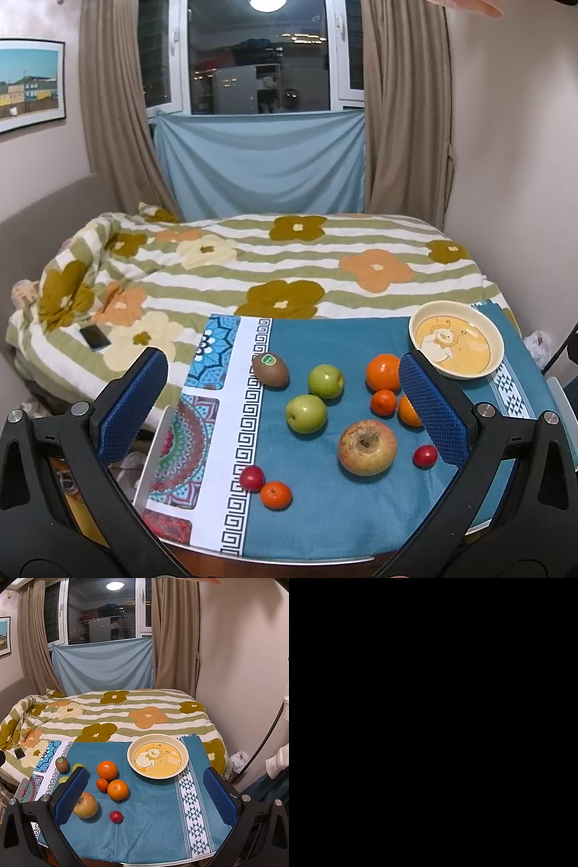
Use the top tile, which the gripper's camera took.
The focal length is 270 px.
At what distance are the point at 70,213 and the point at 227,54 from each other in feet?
4.23

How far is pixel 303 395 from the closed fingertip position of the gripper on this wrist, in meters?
0.24

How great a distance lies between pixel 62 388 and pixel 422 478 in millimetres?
949

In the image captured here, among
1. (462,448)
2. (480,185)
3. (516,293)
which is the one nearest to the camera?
(462,448)

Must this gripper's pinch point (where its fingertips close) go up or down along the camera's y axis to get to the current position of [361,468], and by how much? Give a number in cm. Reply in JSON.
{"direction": "down", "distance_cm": 17.8}

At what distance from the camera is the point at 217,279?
39.41 inches

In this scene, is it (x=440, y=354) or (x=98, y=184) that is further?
(x=98, y=184)

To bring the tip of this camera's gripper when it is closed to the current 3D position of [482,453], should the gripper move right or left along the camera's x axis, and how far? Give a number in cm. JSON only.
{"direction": "right", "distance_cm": 5.2}

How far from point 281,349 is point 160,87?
171.5 centimetres

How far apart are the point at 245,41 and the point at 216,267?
1.38 m

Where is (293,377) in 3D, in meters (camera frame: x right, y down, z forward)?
(0.007, 0.143, 0.425)

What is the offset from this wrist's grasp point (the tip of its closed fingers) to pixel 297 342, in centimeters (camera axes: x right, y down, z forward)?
(1.7, 7.1, 35.9)

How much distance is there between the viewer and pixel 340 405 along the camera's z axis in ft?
1.24

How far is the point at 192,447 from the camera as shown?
31.8 cm

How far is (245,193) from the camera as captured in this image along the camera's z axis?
5.343ft

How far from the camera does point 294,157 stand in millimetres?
1519

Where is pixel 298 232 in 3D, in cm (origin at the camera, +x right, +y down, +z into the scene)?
(4.5, -26.7, 127.3)

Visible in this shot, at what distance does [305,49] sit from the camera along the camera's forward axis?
3.805ft

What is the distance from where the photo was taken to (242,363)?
448 mm

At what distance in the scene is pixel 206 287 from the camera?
963 millimetres

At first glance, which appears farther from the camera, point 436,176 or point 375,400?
point 436,176

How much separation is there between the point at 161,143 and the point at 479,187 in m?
1.85

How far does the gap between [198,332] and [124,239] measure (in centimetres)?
76.3

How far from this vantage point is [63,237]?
38.86 inches

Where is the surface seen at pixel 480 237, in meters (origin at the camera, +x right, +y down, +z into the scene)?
(0.983, -0.245, 1.127)

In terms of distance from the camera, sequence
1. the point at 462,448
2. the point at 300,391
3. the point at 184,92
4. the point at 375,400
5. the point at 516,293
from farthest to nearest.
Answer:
the point at 184,92 → the point at 516,293 → the point at 300,391 → the point at 375,400 → the point at 462,448
